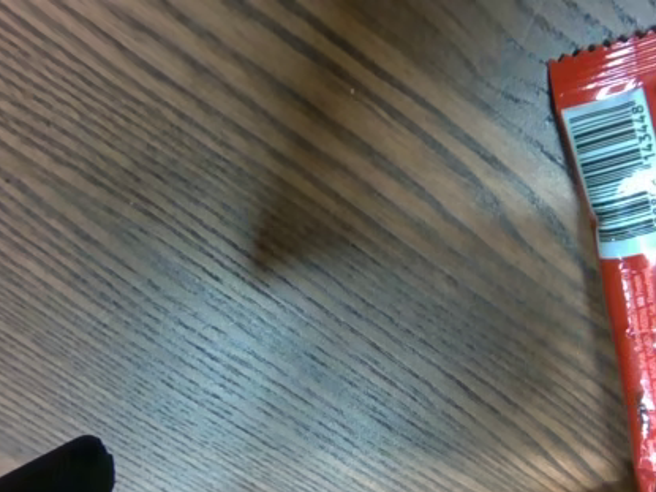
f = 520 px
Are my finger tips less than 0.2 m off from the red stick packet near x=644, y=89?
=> yes
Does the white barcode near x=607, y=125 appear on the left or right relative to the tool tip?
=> right
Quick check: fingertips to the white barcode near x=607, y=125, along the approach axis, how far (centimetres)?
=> 3.7 cm
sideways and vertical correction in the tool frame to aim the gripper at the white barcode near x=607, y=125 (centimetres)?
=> right 4.8 cm, up 5.6 cm
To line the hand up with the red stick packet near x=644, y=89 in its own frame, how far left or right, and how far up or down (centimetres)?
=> right 5.4 cm, up 6.3 cm
